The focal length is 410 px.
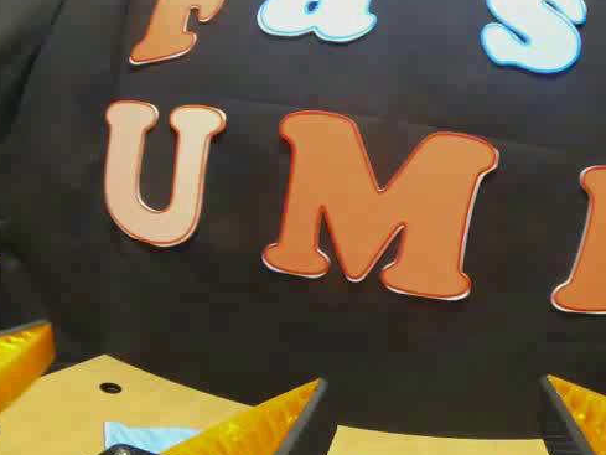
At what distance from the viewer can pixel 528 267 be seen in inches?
22.82

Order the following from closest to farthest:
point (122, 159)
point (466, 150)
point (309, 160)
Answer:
1. point (466, 150)
2. point (309, 160)
3. point (122, 159)

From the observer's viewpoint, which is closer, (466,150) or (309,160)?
(466,150)

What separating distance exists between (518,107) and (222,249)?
595 mm

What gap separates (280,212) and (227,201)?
106mm

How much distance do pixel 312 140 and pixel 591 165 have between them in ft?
1.588

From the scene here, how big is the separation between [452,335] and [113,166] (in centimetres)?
77.2

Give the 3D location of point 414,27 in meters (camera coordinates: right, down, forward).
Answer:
(0.172, -0.400, 0.598)

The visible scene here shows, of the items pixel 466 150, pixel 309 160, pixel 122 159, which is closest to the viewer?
pixel 466 150

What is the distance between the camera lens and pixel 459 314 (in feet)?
2.045

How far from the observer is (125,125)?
0.763 metres

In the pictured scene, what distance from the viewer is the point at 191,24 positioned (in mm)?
717

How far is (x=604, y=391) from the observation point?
0.559 metres

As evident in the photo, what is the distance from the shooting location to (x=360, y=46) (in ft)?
2.054

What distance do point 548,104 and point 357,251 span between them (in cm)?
43.5

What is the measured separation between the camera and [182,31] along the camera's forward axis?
72.5 cm

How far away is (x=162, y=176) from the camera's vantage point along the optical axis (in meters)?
0.748

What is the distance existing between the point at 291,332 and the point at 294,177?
1.036 ft

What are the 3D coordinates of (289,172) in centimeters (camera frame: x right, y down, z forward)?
(-2.6, -10.4, 67.4)

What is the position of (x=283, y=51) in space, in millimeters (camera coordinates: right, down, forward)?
(-57, -357, 664)

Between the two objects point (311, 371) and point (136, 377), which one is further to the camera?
point (136, 377)

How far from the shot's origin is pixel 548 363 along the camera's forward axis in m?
0.588

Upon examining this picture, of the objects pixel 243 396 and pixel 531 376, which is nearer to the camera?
pixel 531 376
